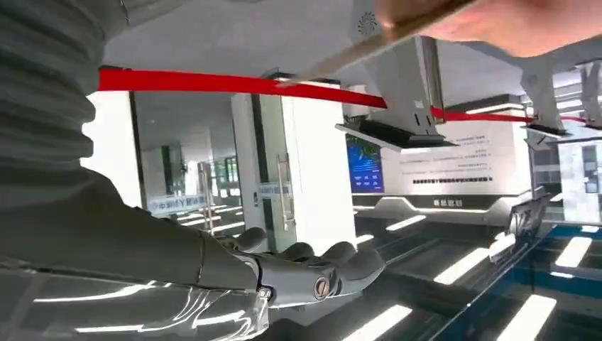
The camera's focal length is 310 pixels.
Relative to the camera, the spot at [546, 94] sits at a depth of 2.6 m.
